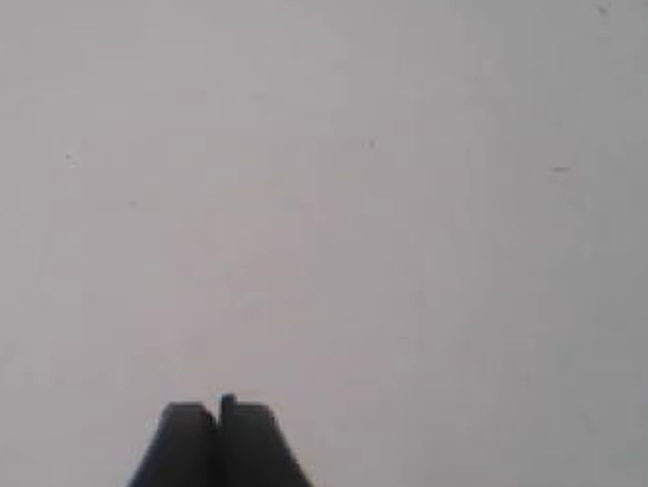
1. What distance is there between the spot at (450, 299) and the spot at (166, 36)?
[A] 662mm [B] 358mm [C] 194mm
C
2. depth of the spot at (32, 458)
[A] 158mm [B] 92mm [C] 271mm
C
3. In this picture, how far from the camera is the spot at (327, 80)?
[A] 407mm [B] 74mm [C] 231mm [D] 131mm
A
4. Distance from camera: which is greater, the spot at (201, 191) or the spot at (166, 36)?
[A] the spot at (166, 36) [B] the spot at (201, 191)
A
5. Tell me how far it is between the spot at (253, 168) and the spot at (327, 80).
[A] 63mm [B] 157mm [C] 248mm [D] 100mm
A
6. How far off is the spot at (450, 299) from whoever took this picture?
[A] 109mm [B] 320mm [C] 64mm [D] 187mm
B
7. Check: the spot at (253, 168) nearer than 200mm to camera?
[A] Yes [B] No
B
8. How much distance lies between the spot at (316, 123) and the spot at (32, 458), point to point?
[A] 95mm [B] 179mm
B
